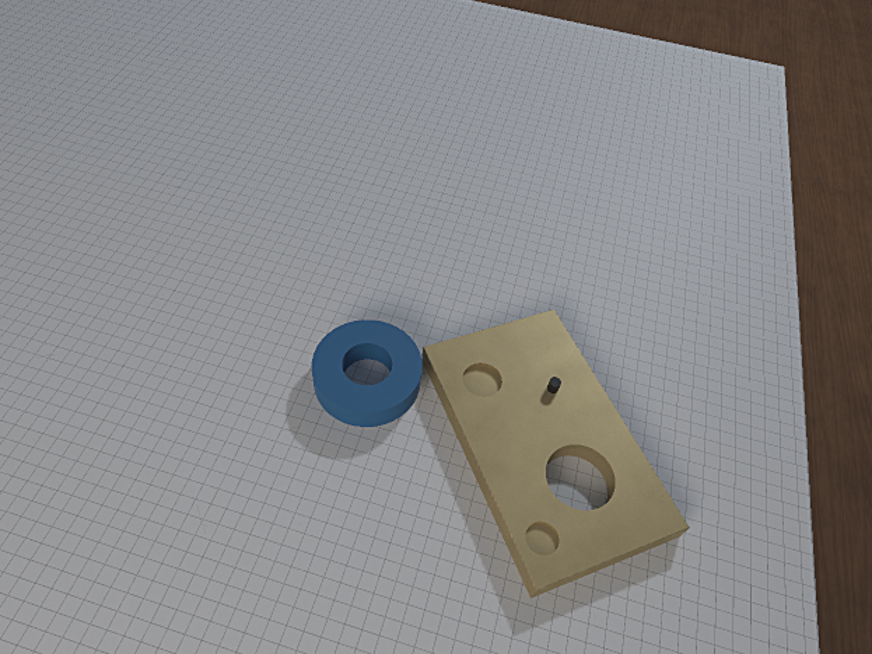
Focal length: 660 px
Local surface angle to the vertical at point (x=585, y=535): 90 deg
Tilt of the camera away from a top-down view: 37 deg
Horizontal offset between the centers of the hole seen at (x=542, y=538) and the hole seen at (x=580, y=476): 1.8 inches
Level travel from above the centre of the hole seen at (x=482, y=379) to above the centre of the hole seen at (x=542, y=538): 4.1 inches
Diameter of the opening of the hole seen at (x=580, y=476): 1.6 inches
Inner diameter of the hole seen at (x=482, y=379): 1.0 inches
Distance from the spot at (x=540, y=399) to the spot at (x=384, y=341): 4.2 inches
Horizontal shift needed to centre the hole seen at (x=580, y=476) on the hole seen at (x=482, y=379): 3.3 inches
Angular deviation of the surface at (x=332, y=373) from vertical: 90 deg
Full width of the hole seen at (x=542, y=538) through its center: 0.7 inches
